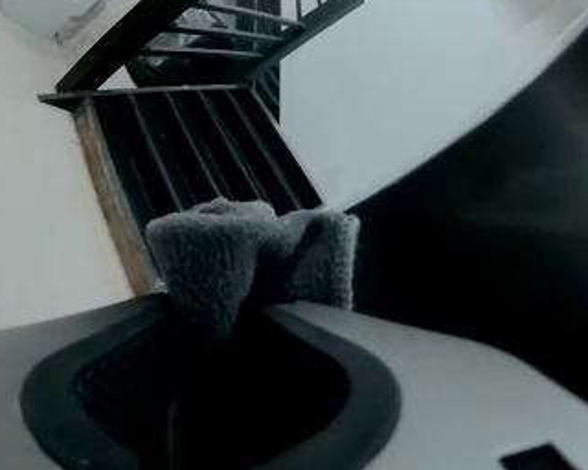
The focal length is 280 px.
Q: What's the distance from my viewpoint to the surface at (386, 44)? Measure in centimeters.
A: 270 cm
Q: Of the surface at (397, 103) and the surface at (272, 145), is the latter farther from the camera?
A: no
Q: What's the z-distance of the surface at (298, 164) from the camera? Measure in centimeters.
A: 210 cm
Q: How far back from the lens is the surface at (21, 188)? Measure in centimeters.
A: 78 cm
Q: I'd like to know the distance between the surface at (21, 188) and the surface at (100, 109). Measure in centimeters.
A: 68 cm
Q: How far back from the lens is the surface at (68, 72)? Measure in centimeters.
A: 102 cm
Q: Give the depth of the surface at (100, 109) relative to the camera. Measure in centimeters.
A: 118 cm
